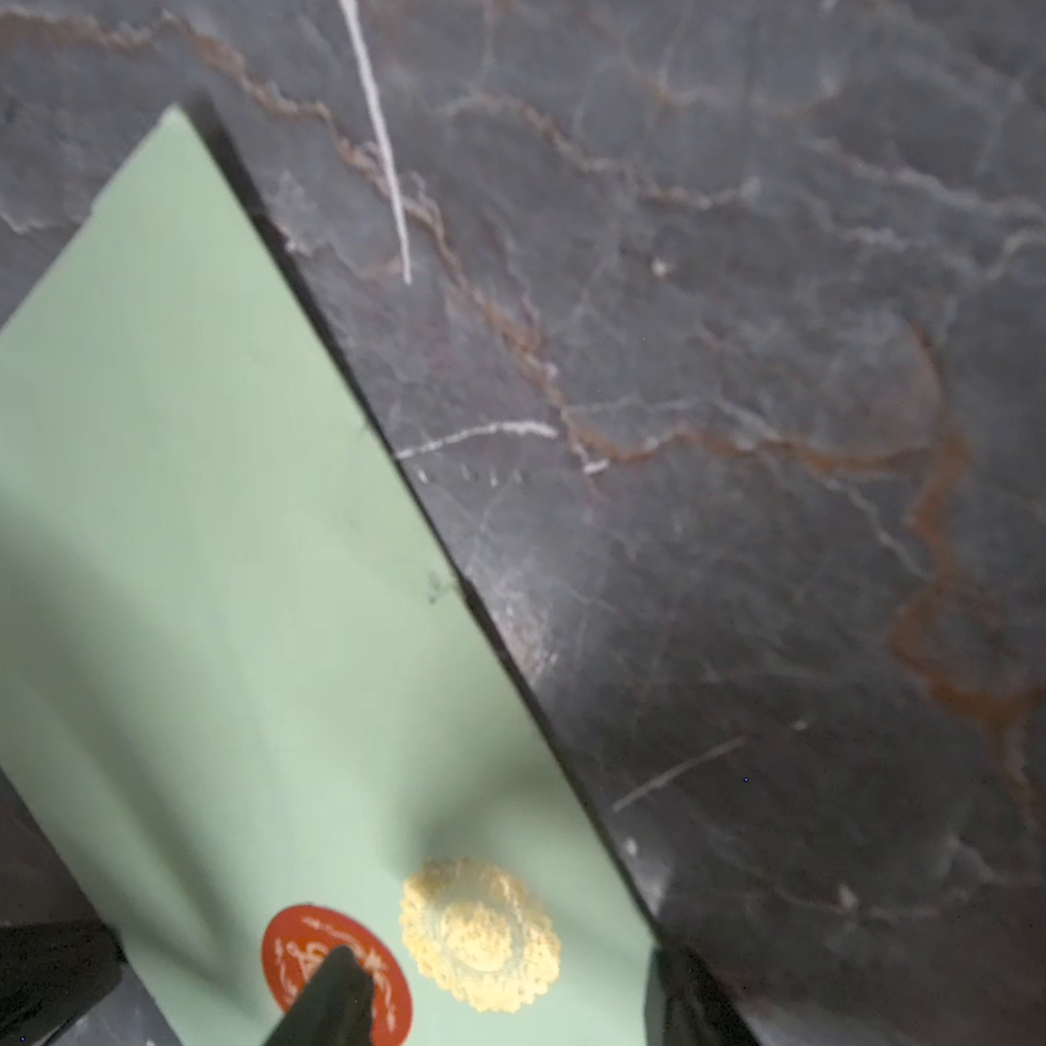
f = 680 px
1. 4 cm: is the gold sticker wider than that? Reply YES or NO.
NO
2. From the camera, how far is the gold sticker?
About 10 cm.
